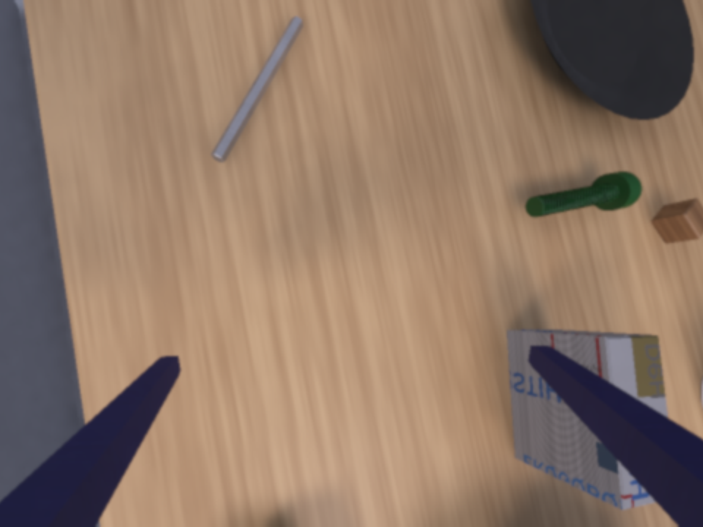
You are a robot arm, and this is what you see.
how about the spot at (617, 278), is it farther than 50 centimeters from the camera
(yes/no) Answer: no
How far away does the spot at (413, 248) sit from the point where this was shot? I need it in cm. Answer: roughly 19.0 centimeters
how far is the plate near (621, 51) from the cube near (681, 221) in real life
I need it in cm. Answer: roughly 12.4 centimeters
